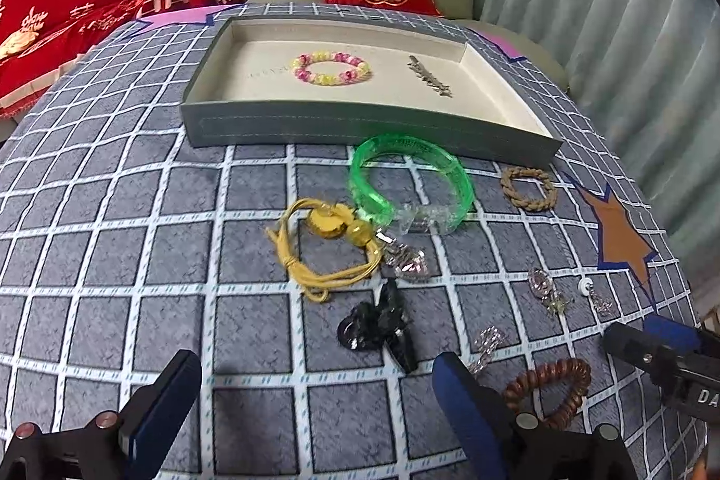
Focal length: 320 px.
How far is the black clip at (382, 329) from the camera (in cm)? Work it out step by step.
Actual size: about 3.1 cm
Edges: (338, 341), (408, 323)
Size in the image = sqrt((408 - 338)^2 + (341 - 323)^2) = 72 px
Distance from the camera = focal length * actual size / size in the image = 320 * 3.1 / 72 = 13.8 cm
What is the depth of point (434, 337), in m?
0.14
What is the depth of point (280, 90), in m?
0.23
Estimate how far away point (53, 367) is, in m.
0.11
